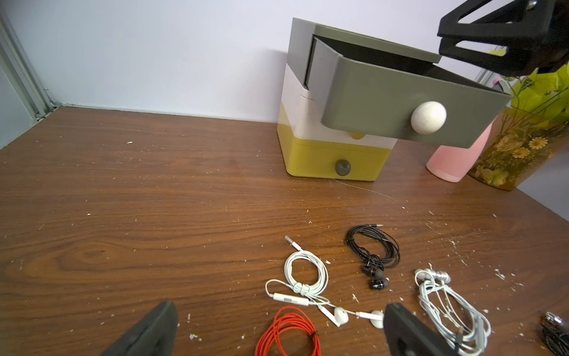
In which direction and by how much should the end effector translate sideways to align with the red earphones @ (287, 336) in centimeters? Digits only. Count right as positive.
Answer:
0.3
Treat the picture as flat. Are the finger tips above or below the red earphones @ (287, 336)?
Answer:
above
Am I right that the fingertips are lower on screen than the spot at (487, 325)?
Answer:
no
